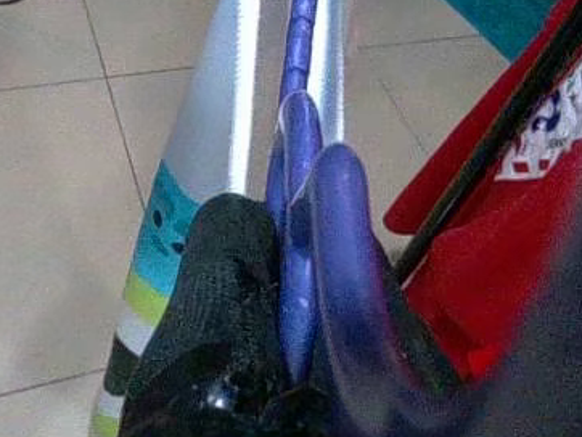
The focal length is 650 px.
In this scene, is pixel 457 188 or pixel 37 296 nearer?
pixel 457 188

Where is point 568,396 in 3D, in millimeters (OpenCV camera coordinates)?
(22, 14, 54)

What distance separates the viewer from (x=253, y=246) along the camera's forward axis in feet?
0.25

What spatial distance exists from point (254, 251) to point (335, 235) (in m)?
0.01

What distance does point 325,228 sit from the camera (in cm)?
7.1

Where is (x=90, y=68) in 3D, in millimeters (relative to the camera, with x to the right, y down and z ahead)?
(-379, -284, 1171)

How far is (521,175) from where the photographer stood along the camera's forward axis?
567 mm

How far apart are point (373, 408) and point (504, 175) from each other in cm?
56.8

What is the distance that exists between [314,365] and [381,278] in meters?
0.01

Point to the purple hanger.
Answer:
[301, 31]

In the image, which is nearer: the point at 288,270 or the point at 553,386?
the point at 553,386

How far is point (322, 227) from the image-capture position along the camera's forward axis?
0.234 ft

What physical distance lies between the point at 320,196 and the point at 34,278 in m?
0.95

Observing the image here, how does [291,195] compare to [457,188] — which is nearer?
[291,195]

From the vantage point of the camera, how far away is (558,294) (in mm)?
63

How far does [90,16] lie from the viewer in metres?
1.24

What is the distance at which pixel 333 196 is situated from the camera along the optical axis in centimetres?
7.3

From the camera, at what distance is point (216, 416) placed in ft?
0.20
